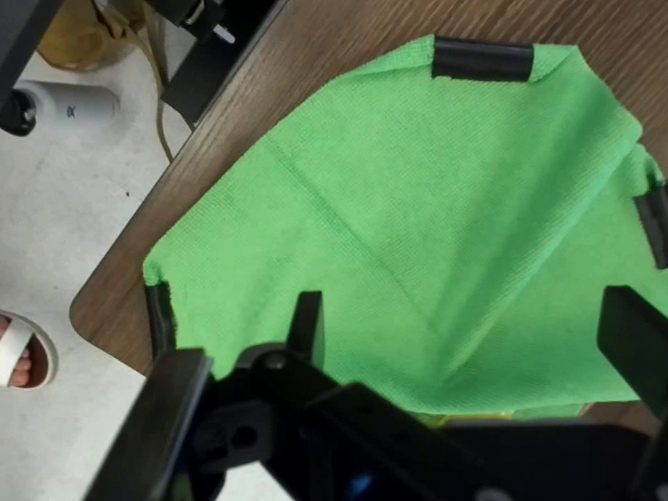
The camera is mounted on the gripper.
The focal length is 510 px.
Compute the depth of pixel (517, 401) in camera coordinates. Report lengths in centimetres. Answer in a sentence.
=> The distance from the camera to pixel (517, 401) is 26 cm.
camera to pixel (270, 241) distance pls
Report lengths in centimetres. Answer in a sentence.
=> In this image, the depth of pixel (270, 241) is roughly 27 cm.
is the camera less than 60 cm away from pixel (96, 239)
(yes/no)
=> No
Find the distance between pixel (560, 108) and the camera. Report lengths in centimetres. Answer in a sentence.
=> The distance between the camera and pixel (560, 108) comes out to 24 cm.
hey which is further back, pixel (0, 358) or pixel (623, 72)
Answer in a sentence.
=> Between pixel (0, 358) and pixel (623, 72), the more distant from the lens is pixel (0, 358).
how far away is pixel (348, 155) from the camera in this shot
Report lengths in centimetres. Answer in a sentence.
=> The estimated depth of pixel (348, 155) from the camera is 25 cm.
